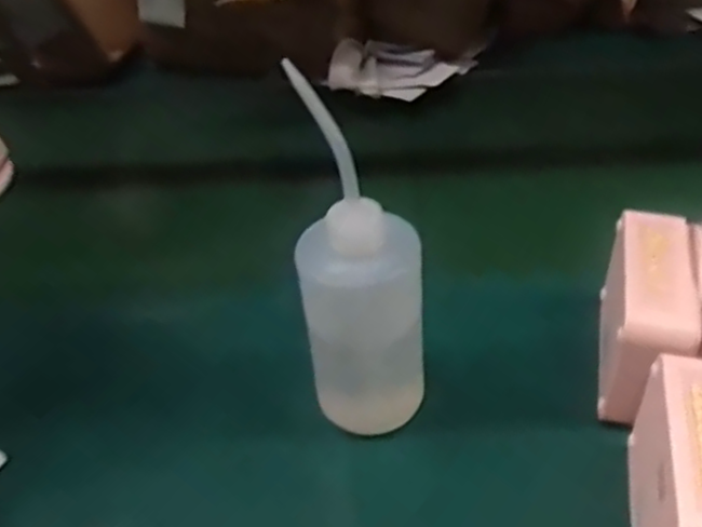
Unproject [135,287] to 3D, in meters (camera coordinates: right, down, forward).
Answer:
(-0.233, 0.026, 0.811)

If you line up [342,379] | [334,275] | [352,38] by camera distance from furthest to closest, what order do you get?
1. [352,38]
2. [342,379]
3. [334,275]

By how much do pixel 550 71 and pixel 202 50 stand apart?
0.424m

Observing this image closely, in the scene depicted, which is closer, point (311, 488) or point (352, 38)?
point (311, 488)

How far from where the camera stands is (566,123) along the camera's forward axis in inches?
36.97

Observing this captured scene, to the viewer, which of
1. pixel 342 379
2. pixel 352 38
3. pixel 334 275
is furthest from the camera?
pixel 352 38

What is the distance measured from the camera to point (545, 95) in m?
0.933

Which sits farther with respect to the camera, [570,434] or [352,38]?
[352,38]

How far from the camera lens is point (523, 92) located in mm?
922

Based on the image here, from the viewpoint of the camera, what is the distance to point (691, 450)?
1.216 ft

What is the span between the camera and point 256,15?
824 millimetres

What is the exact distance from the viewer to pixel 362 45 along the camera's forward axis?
0.905 meters

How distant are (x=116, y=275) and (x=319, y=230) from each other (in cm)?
41.0

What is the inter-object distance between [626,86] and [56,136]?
0.760 meters

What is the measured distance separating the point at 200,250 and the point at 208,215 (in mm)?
40

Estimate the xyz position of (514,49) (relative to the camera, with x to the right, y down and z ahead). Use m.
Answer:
(0.211, -0.277, 0.966)

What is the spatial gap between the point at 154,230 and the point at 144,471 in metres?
0.339

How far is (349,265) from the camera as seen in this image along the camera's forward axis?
43.5 centimetres

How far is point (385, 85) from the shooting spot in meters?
0.863

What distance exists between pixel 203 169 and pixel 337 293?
1.501ft

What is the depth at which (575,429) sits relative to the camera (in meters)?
0.515

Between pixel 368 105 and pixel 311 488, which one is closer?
pixel 311 488

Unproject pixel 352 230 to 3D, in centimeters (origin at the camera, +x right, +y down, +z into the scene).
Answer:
(0.1, -1.9, 43.4)
